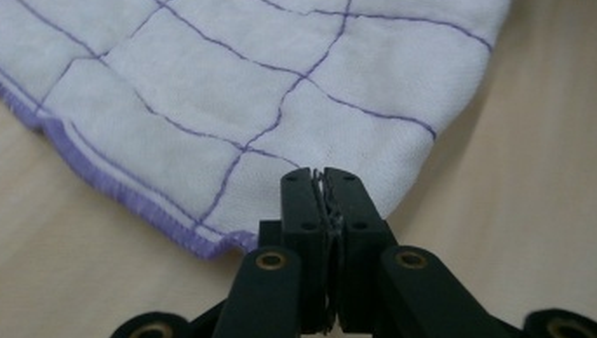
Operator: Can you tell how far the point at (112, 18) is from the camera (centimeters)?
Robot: 18.6cm
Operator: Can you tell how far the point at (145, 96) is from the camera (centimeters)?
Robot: 16.3cm
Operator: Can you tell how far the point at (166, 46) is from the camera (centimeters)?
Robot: 17.8cm
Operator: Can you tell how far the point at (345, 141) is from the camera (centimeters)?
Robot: 14.5cm
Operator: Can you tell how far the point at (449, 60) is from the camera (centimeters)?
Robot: 16.0cm
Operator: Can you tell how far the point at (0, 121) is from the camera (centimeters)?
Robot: 15.2cm
